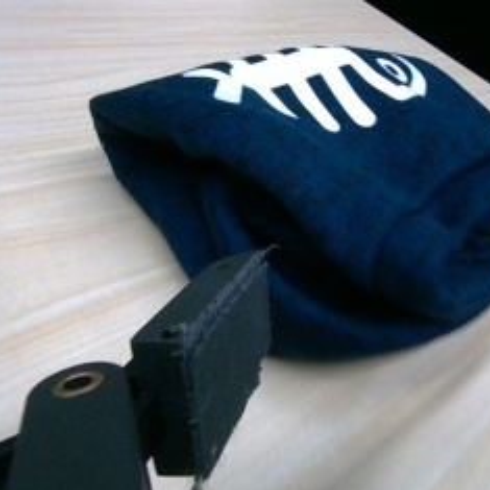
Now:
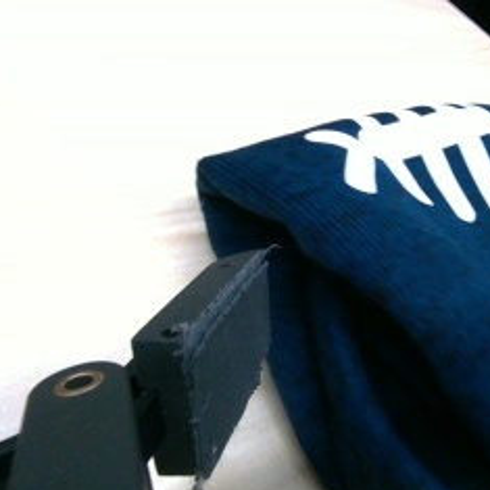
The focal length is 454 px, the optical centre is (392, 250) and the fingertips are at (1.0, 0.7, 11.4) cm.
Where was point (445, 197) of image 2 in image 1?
[312, 114]
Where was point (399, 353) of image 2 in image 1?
[277, 222]
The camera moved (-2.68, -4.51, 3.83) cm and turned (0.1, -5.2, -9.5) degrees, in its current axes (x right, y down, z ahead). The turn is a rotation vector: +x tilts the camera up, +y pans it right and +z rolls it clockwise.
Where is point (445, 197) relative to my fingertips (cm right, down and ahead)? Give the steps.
Match in image 1: (312, 114)
Lens distortion: small
With the camera's turn undone = (312, 114) rotated by (-0.1, 5.2, 9.5) degrees = (377, 108)
Disparity in y = 108 - 197 = -89 px
Pixels from centre = 108 - 250 = -142 px
Depth = (focal length · move down - pixels from centre · move ahead) / disparity = (454 · (-4.51) - (-142) · 3.83) / (-89) = (-2047.54 - (-543.86)) / (-89) = -1503.68 / (-89) = 16.9 cm
Right of the camera = (x - centre x) · depth / focal length = (445 - 392) · 16.9 / 454 = 2.0 cm
Down from the camera = (y - centre y) · depth / focal length = (197 - 250) · 16.9 / 454 = -2.0 cm
Offset = (right, down, depth) - fingertips = (2.0, -2.0, 16.9) - (1.0, 0.7, 11.4) = (1.0, -2.7, 5.5) cm
Between the fingers? no
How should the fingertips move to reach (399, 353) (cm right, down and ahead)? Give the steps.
Match in image 1: (277, 222)
Lens distortion: small
With the camera's turn undone = (277, 222) rotated by (-0.1, 5.2, 9.5) degrees = (326, 208)
Disparity in y = 208 - 353 = -145 px
Pixels from centre = 208 - 250 = -42 px
Depth = (focal length · move down - pixels from centre · move ahead) / disparity = (454 · (-4.51) - (-42) · 3.83) / (-145) = (-2047.54 - (-160.86)) / (-145) = -1886.68 / (-145) = 13.0 cm
Right of the camera = (x - centre x) · depth / focal length = (399 - 392) · 13.0 / 454 = 0.2 cm
Down from the camera = (y - centre y) · depth / focal length = (353 - 250) · 13.0 / 454 = 2.9 cm
Offset = (right, down, depth) - fingertips = (0.2, 2.9, 13.0) - (1.0, 0.7, 11.4) = (-0.8, 2.2, 1.6) cm
Between the fingers? no
